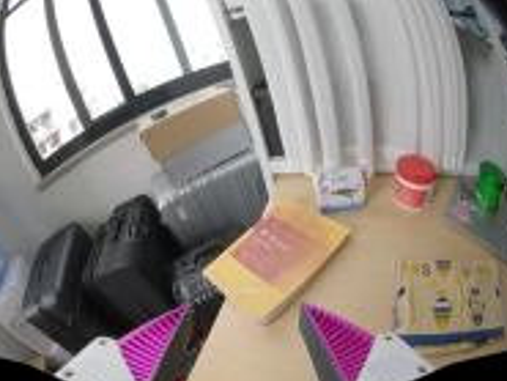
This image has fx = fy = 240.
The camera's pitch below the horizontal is 32°.
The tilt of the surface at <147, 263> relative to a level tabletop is 83°.
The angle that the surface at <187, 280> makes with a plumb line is 84°.
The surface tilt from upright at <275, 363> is 90°.
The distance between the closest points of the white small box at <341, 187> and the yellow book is 1.7 centimetres.
